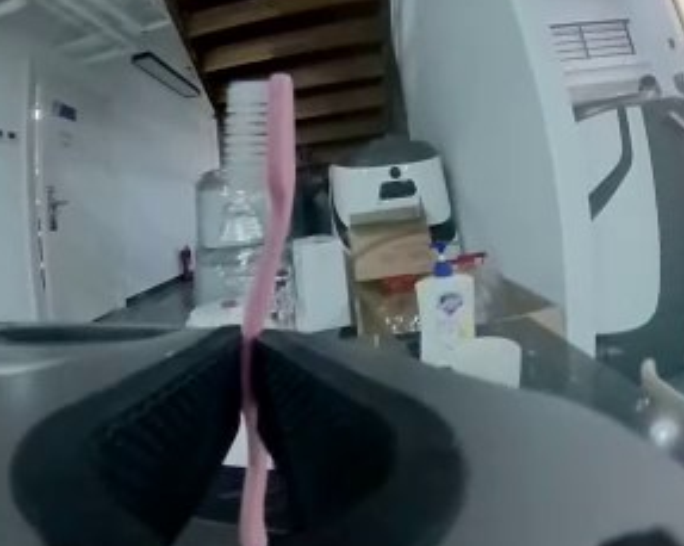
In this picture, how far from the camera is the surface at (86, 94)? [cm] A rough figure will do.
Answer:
222cm or so.
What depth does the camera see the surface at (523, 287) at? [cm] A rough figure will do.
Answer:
Roughly 120cm.
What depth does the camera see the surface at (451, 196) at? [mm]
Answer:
Depth: 1851mm.
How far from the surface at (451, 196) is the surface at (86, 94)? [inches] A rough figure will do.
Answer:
It's about 113in.
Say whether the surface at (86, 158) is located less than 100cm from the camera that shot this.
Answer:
no
